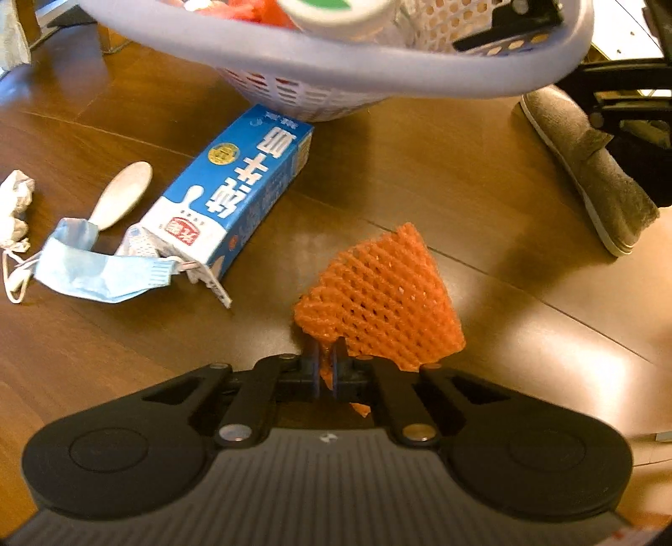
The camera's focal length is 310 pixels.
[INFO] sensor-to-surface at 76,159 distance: 20 cm
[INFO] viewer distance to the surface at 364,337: 15 cm
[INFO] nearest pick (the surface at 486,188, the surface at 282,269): the surface at 282,269
